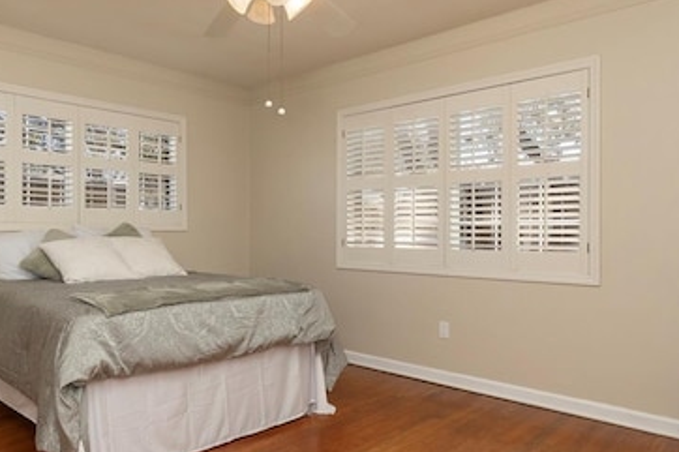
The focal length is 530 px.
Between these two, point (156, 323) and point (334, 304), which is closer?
point (156, 323)

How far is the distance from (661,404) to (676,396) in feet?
0.29

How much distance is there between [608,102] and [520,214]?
0.82 metres

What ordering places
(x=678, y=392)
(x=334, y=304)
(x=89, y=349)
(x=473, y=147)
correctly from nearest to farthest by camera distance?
(x=89, y=349) → (x=678, y=392) → (x=473, y=147) → (x=334, y=304)

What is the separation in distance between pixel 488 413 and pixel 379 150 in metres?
2.08

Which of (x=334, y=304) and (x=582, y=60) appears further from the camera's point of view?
(x=334, y=304)

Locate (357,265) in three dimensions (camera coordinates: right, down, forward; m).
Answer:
(0.12, 0.33, 4.45)

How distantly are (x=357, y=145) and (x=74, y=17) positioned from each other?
2299mm

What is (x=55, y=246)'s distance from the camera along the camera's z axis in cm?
323

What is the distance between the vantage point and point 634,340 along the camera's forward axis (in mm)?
3202

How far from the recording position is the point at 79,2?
318cm

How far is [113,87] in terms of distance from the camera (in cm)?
419

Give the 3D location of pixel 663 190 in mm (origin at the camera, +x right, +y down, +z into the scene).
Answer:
(1744, -194, 3109)

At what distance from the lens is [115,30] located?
12.0ft

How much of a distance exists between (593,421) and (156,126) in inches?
152

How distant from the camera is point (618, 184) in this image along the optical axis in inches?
128

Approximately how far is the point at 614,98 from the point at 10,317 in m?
3.54

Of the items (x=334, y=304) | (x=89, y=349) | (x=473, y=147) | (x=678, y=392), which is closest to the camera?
(x=89, y=349)

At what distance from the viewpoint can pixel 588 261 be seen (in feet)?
11.0

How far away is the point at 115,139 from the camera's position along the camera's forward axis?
421cm

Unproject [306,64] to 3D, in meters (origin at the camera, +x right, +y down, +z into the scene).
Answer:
(-0.30, -1.38, 4.55)

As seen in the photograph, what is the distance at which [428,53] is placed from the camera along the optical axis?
4.00 m

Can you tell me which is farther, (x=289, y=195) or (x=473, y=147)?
(x=289, y=195)
